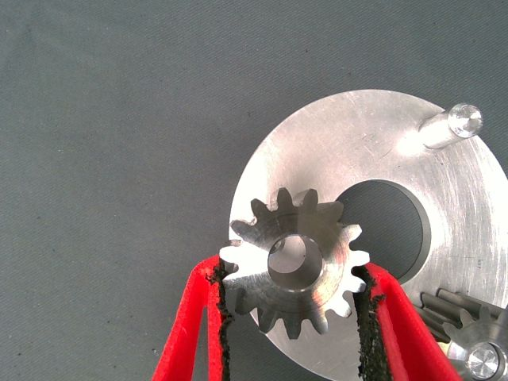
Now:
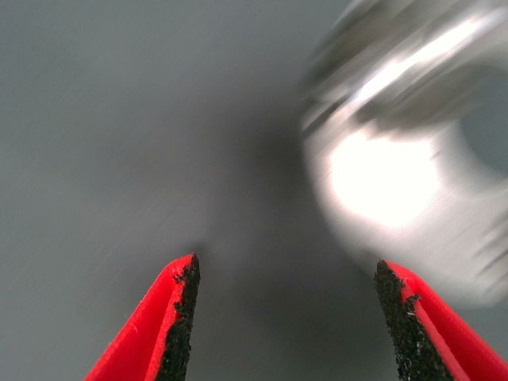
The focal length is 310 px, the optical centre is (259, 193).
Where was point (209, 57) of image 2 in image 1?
[174, 206]
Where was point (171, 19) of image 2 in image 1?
[142, 182]
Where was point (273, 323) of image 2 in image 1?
out of view
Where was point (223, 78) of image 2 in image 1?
[185, 219]
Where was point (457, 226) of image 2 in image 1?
hidden
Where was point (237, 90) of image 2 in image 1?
[197, 227]
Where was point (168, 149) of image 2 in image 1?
[150, 280]
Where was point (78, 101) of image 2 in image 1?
[80, 253]
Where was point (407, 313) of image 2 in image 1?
on the gripper
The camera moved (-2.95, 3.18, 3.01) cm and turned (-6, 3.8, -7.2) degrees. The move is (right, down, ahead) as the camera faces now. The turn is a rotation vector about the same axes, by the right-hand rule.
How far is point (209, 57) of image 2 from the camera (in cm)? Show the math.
Match in image 1: (174, 206)
Lens distortion: small
Corrected for the turn = (174, 206) rotated by (6, -3.8, 7.2) degrees = (152, 161)
Disparity in y = 161 − 57 = 104 px
Pixels from centre = 161 − 193 = -32 px
Depth = (focal length × move down − pixels from centre × move ahead) ÷ disparity = (310 × 3.18 − (-32) × 3.01) ÷ 104 = (985.8 − (-96.32)) ÷ 104 = 1082.12 ÷ 104 = 10.4 cm
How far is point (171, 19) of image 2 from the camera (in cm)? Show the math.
Match in image 1: (142, 182)
Lens distortion: small
Corrected for the turn = (142, 182) rotated by (6, -3.8, 7.2) degrees = (121, 132)
Disparity in y = 132 − 19 = 113 px
Pixels from centre = 132 − 193 = -61 px
Depth = (focal length × move down − pixels from centre × move ahead) ÷ disparity = (310 × 3.18 − (-61) × 3.01) ÷ 113 = (985.8 − (-183.61)) ÷ 113 = 1169.41 ÷ 113 = 10.3 cm
